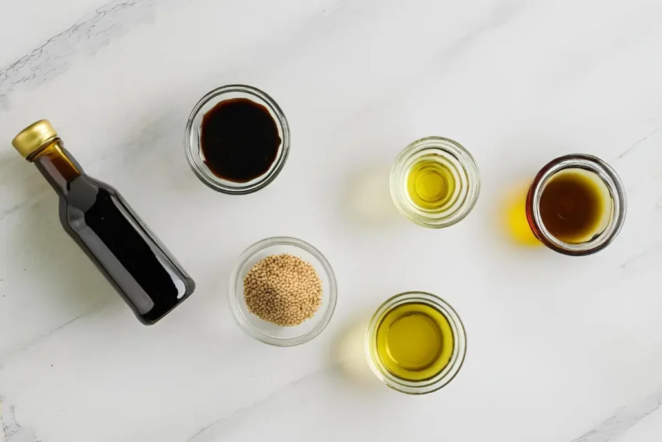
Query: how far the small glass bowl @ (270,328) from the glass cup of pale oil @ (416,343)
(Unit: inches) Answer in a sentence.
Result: The distance separating the small glass bowl @ (270,328) and the glass cup of pale oil @ (416,343) is roughly 4.0 inches.
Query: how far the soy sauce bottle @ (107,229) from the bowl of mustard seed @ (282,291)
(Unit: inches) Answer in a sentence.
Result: The distance separating the soy sauce bottle @ (107,229) and the bowl of mustard seed @ (282,291) is roughly 4.8 inches.
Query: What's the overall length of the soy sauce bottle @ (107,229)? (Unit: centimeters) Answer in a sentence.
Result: The overall length of the soy sauce bottle @ (107,229) works out to 14.9 centimeters.
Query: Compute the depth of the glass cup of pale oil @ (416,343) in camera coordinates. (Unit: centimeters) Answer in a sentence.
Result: The camera is separated from the glass cup of pale oil @ (416,343) by 61.6 centimeters.
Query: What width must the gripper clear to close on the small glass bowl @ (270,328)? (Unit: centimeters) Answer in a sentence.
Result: The real width of the small glass bowl @ (270,328) is roughly 7.3 centimeters.
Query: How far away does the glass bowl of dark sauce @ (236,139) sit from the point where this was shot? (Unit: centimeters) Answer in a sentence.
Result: Relative to the camera, the glass bowl of dark sauce @ (236,139) sits at a depth of 60.0 centimeters.
